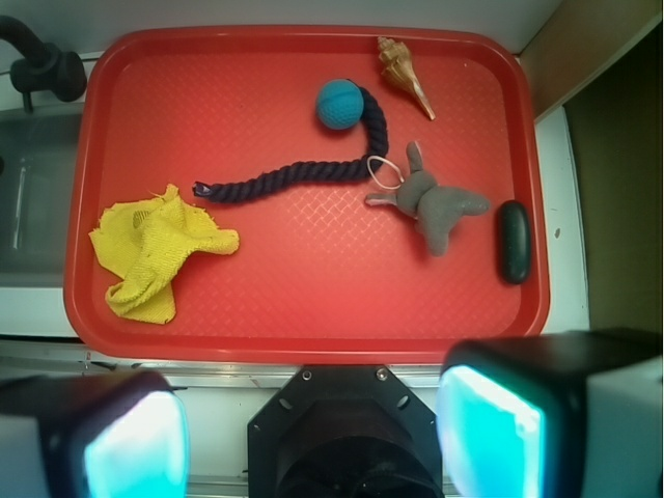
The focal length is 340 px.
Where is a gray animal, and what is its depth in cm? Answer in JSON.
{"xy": [435, 202], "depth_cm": 25.8}
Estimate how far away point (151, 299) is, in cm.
27.5
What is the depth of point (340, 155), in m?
0.31
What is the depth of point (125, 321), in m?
0.29
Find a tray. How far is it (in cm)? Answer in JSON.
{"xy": [311, 301], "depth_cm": 29.4}
